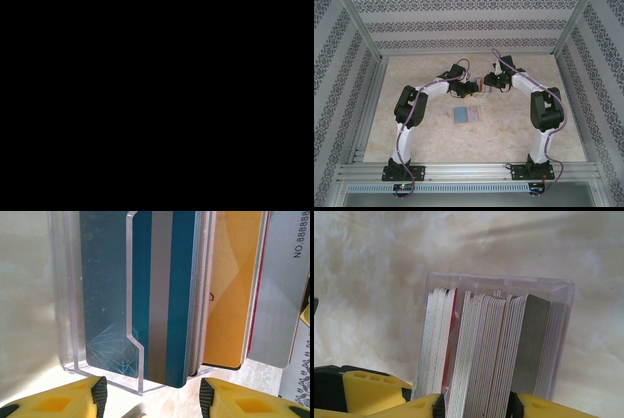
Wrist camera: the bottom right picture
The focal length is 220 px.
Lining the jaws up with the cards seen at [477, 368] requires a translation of 0 millimetres left and 3 millimetres up.
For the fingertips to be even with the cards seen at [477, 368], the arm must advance 20 millimetres.
